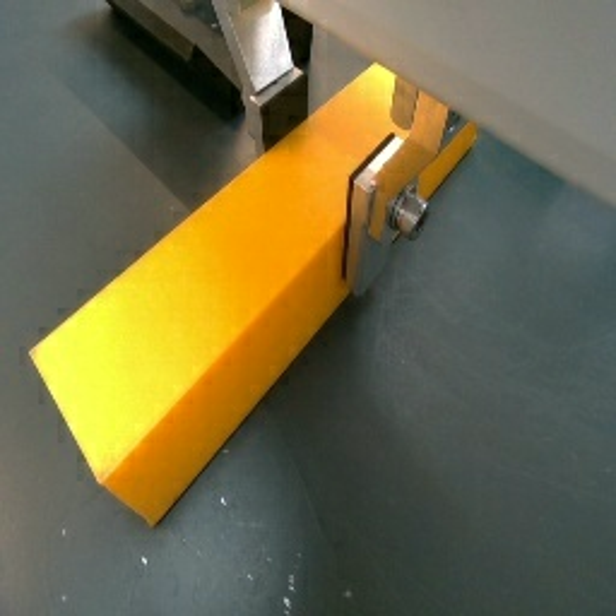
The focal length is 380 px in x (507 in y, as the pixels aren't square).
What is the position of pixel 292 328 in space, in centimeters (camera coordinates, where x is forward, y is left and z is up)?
(12.3, 0.3, -0.5)

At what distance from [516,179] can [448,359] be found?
0.309 feet

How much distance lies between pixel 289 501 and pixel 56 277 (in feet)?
0.382

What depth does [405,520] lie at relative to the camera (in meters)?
0.120

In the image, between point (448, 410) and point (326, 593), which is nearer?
point (326, 593)

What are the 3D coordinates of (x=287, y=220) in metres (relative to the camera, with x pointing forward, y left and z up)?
(0.120, 0.004, 0.021)

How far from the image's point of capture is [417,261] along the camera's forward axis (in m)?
0.165

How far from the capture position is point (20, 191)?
172 mm

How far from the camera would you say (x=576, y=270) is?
0.546 ft

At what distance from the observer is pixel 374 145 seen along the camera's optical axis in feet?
0.451

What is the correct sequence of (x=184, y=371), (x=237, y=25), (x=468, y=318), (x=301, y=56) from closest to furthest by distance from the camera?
(x=184, y=371)
(x=237, y=25)
(x=468, y=318)
(x=301, y=56)

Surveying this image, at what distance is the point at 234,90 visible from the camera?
19.0cm

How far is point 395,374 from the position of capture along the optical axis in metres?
0.142

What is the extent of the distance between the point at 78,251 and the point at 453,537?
16.6 cm

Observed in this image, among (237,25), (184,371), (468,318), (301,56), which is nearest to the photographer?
(184,371)

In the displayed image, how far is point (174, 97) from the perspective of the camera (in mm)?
205

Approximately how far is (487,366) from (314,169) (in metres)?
0.087

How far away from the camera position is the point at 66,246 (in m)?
0.160

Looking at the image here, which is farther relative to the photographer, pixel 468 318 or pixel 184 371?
pixel 468 318

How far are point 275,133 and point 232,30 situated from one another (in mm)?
29

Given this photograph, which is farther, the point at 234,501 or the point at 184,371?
the point at 234,501

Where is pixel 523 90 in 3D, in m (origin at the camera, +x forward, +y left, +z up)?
(0.051, -0.030, 0.022)
